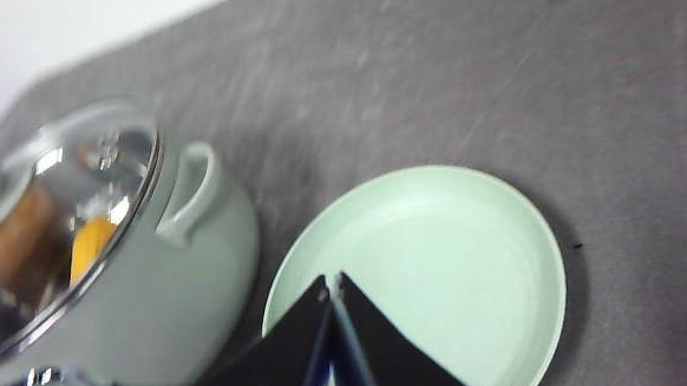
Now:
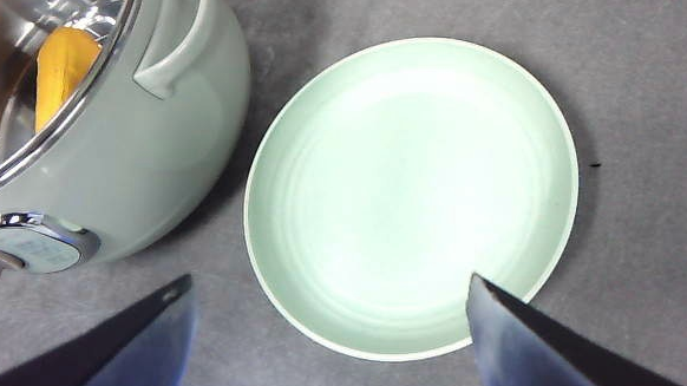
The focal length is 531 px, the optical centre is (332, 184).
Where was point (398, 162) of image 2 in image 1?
[400, 280]
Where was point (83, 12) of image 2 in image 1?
[114, 203]
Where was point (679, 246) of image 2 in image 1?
[674, 300]
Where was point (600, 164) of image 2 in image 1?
[581, 244]
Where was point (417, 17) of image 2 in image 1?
[396, 161]
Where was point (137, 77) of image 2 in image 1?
[157, 232]
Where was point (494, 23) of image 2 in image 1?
[460, 152]
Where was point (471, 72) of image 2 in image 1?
[448, 190]
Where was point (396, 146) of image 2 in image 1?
[396, 267]
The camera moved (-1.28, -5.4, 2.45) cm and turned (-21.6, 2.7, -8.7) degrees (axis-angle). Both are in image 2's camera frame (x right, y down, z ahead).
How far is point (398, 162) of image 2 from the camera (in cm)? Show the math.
In image 1: (400, 280)
Lens distortion: small
Corrected for the turn = (400, 280) rotated by (21.6, -2.7, 8.7) degrees = (375, 85)
Disparity in y = 85 - 162 = -77 px
Pixels from centre = 85 - 184 = -99 px
Depth = (focal length * move down - pixels from centre * move ahead) / disparity = (531 * (-5.4) - (-99) * 2.45) / (-77) = (-2867.4 - (-242.55)) / (-77) = -2624.85 / (-77) = 34.1 cm
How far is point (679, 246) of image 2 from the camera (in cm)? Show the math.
In image 1: (674, 300)
Lens distortion: small
Corrected for the turn = (674, 300) rotated by (21.6, -2.7, 8.7) degrees = (626, 144)
Disparity in y = 144 - 246 = -102 px
Pixels from centre = 144 - 184 = -40 px
Depth = (focal length * move down - pixels from centre * move ahead) / disparity = (531 * (-5.4) - (-40) * 2.45) / (-102) = (-2867.4 - (-98)) / (-102) = -2769.4 / (-102) = 27.2 cm
